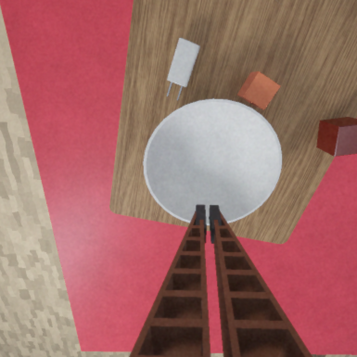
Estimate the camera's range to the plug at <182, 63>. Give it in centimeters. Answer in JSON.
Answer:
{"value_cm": 19.8}
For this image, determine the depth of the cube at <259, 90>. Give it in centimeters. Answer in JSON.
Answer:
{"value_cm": 19.7}
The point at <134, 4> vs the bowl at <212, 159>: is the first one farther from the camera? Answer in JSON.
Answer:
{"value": false}
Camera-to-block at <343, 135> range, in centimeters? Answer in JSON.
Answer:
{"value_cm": 20.7}
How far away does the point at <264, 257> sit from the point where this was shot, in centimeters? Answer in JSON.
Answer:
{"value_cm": 35.7}
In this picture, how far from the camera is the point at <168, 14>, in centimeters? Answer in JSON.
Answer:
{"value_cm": 19.2}
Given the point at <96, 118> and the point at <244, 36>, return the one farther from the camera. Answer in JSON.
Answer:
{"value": "point at <96, 118>"}
